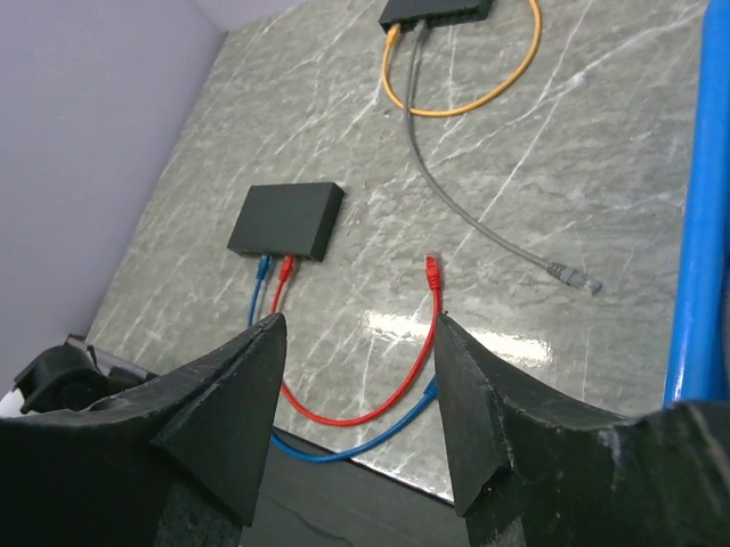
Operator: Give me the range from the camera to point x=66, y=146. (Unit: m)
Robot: about 0.775 m
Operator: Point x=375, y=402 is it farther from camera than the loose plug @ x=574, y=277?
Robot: yes
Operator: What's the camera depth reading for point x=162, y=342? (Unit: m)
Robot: about 0.660 m
